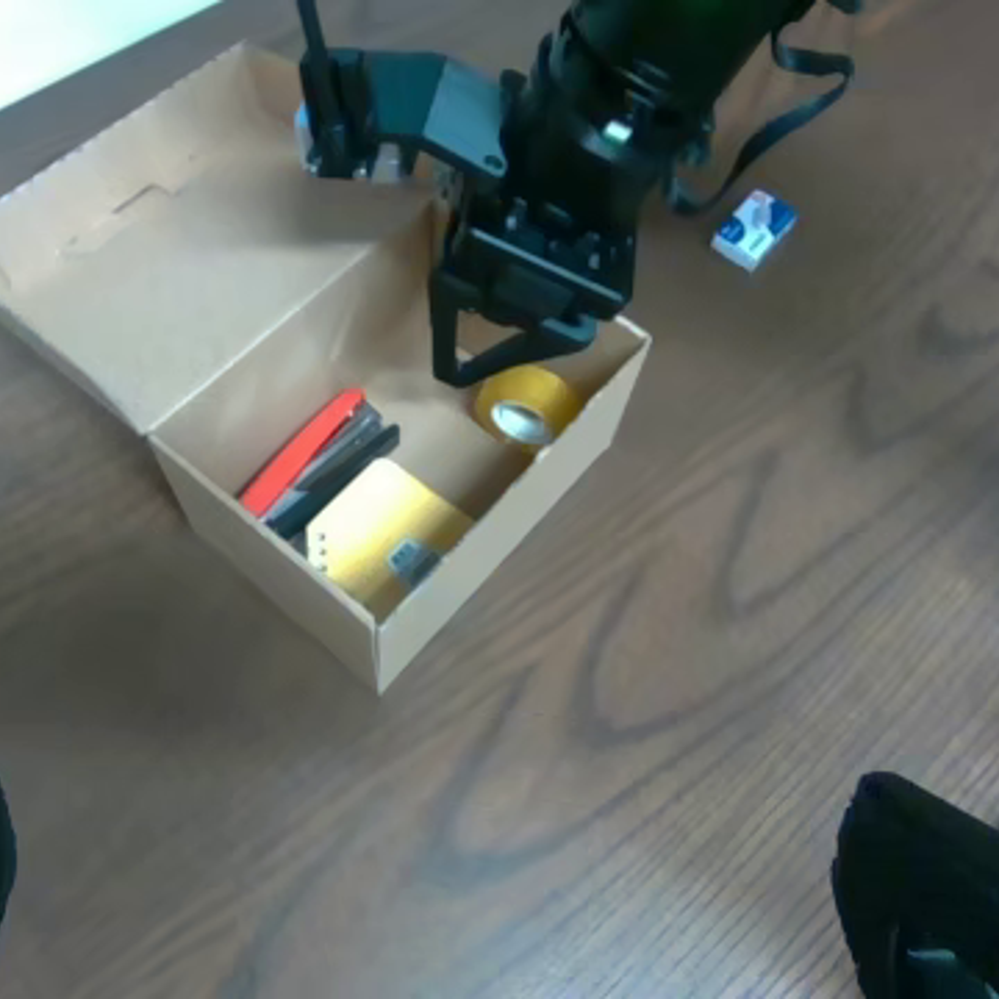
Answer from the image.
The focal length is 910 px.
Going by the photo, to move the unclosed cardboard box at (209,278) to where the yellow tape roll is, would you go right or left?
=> Right
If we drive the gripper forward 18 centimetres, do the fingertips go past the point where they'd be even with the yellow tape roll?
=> No
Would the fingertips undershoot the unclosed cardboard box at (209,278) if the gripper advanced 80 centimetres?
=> No
